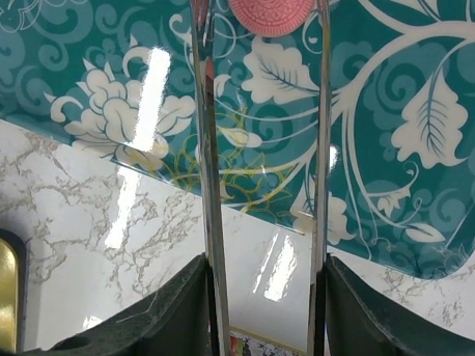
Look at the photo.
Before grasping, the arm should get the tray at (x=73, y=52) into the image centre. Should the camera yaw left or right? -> left
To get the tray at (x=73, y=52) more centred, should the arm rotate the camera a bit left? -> yes
